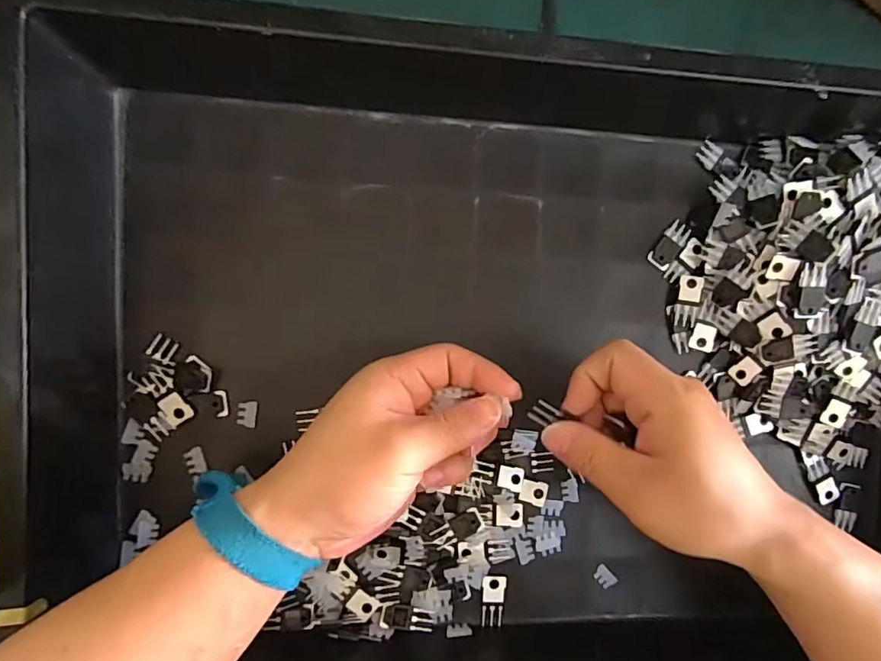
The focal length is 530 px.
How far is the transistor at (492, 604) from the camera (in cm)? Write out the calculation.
Edges: (494, 575), (493, 627)
Actual size: about 3.5 cm
Apparent size = sqrt((494 - 493)^2 + (627 - 575)^2) = 52 px
Distance = focal length * actual size / apparent size = 530 * 3.5 / 52 = 35.7 cm
